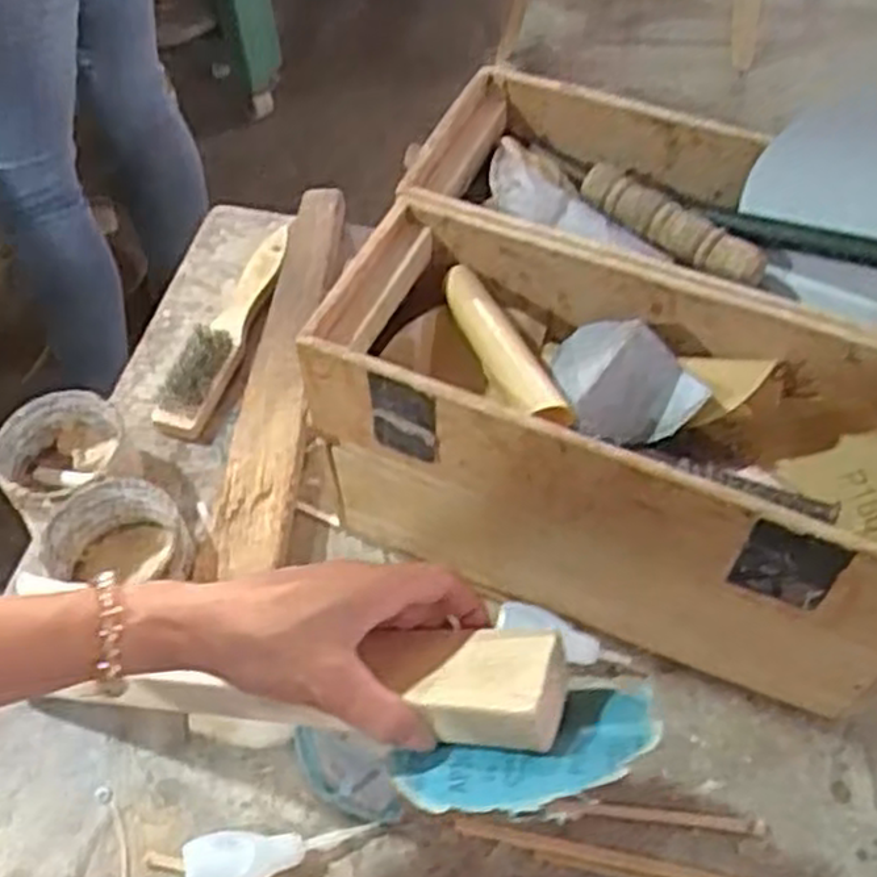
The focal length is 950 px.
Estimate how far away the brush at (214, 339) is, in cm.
68.4
